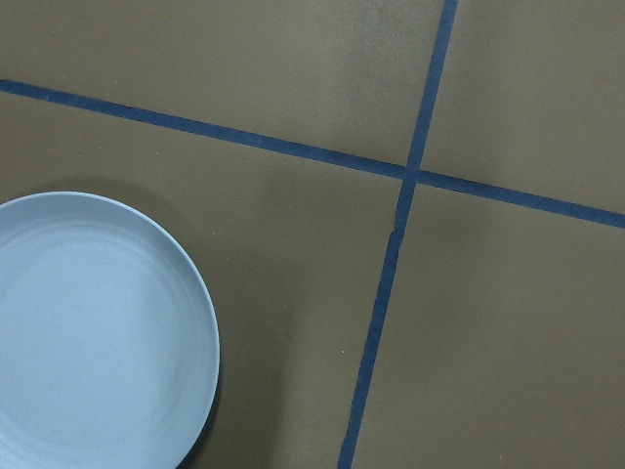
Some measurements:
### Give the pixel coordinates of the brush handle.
Not found.

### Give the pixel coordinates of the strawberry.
No strawberry in view.

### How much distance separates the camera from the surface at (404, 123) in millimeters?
340

